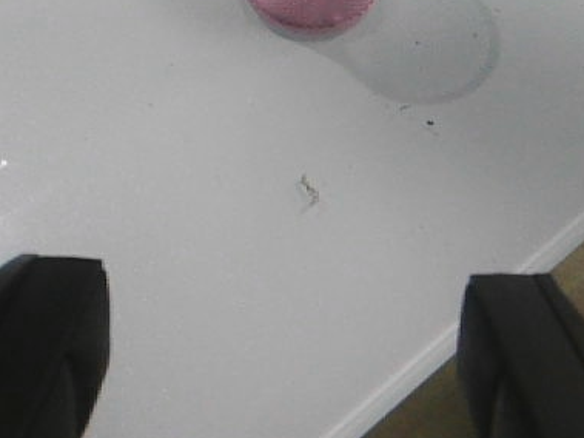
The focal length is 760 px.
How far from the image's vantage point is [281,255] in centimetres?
35.9

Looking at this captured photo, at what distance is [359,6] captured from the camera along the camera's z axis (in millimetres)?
406

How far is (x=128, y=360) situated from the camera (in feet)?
1.107

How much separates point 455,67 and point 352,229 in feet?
0.370

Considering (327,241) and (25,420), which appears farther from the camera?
(327,241)

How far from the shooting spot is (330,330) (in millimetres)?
345

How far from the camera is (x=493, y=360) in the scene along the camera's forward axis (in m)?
0.101

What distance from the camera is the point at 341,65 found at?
404mm

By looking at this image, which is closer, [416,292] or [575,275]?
[416,292]

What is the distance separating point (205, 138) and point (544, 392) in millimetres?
309

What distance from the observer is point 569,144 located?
0.387m

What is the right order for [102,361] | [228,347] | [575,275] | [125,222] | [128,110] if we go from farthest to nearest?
1. [575,275]
2. [128,110]
3. [125,222]
4. [228,347]
5. [102,361]

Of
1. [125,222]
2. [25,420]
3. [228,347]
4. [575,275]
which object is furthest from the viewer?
[575,275]

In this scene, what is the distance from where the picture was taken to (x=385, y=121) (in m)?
0.391

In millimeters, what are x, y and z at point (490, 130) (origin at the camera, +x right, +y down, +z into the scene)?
(103, -46, 390)

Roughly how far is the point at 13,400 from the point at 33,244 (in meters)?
0.286

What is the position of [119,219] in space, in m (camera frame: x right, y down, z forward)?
(-0.082, 0.000, 0.364)

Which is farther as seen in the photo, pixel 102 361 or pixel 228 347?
pixel 228 347

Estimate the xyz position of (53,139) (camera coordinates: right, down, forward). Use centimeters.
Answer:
(-12.0, -4.0, 38.1)

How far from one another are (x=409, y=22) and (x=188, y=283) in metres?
0.191

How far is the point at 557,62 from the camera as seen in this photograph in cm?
40.8

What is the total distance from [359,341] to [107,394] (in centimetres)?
11.0

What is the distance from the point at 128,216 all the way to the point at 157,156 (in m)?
0.035
